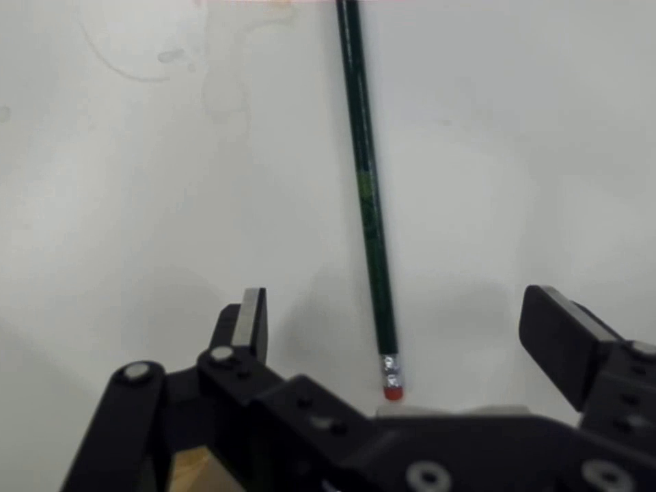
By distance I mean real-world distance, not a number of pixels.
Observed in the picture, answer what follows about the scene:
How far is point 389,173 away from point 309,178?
2.8 centimetres

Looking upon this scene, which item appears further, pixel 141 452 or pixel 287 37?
pixel 287 37

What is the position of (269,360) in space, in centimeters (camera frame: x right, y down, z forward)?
(-2.3, 4.4, 18.1)

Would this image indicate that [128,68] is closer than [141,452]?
No

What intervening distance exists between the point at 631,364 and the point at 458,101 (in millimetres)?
92

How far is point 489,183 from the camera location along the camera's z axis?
6.38 inches

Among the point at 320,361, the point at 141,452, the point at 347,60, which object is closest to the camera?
the point at 141,452

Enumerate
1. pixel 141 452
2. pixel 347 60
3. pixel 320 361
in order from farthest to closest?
pixel 320 361 > pixel 347 60 > pixel 141 452

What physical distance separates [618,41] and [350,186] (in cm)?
9.4

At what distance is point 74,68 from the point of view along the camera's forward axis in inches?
6.55

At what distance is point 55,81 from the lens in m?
0.168

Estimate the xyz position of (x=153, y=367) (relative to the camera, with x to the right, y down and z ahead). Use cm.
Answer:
(-4.1, 2.8, 10.7)

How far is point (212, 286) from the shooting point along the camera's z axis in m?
0.177

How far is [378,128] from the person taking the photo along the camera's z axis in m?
0.162

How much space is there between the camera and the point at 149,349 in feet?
0.603

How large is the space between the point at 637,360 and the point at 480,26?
0.354 feet

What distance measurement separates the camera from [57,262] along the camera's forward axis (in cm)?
18.0

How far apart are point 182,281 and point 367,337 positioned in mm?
74

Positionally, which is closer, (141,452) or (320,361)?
(141,452)

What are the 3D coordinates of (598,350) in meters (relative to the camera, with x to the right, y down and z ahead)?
(0.067, 0.026, 0.122)

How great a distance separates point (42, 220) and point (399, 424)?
161 millimetres

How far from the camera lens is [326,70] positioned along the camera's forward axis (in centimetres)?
16.0

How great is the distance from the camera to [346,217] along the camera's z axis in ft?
0.552
